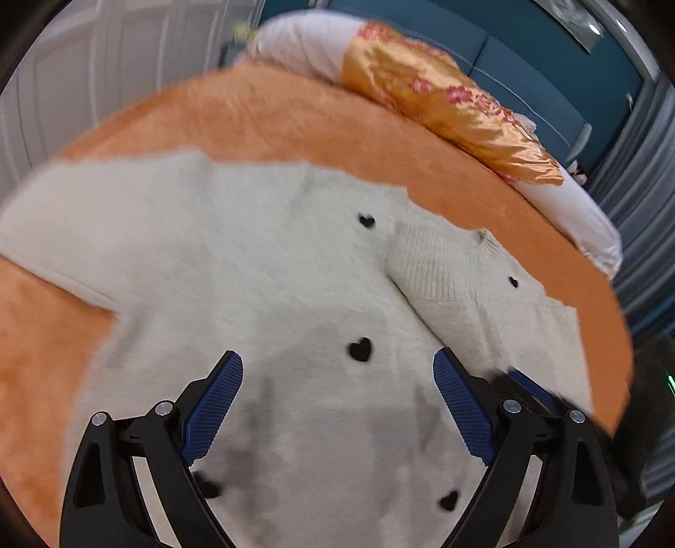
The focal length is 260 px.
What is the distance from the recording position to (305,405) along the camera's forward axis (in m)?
0.144

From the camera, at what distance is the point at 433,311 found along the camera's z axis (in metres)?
0.206

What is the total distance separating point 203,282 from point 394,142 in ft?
1.477

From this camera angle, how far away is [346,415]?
14.9 centimetres

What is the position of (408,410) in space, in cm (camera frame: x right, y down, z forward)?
(4.9, 8.8, 16.3)

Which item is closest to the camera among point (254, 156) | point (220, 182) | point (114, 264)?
point (114, 264)

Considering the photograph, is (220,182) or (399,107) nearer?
(220,182)

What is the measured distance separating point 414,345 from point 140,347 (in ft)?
0.636

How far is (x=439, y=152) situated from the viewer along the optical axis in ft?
1.714

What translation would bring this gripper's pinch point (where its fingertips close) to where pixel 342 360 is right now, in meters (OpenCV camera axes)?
(0.003, 0.016, 0.038)

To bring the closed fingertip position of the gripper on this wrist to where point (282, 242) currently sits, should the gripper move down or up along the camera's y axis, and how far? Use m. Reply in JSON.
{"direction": "up", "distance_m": 0.068}

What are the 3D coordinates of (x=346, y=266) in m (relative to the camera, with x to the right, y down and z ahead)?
(0.007, -0.014, 0.215)

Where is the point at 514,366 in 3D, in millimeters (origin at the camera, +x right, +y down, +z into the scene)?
(182, 86, 216)

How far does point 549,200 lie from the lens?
58.1 cm

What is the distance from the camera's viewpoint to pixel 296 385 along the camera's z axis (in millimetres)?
150

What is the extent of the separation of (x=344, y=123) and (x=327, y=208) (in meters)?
0.298

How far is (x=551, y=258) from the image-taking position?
459 millimetres

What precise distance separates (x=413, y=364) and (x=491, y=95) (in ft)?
5.308

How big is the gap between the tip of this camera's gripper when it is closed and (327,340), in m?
0.044

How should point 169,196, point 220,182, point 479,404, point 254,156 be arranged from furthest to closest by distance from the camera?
1. point 254,156
2. point 220,182
3. point 169,196
4. point 479,404

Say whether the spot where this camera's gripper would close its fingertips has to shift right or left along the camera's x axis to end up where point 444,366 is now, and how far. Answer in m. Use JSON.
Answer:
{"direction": "right", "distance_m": 0.046}

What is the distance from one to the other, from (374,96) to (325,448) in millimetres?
786

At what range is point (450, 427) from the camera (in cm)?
16.3

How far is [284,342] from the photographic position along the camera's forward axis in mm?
162

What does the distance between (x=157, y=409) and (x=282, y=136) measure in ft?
1.206

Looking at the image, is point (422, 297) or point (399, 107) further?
point (399, 107)

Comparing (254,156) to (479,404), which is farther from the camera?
(254,156)
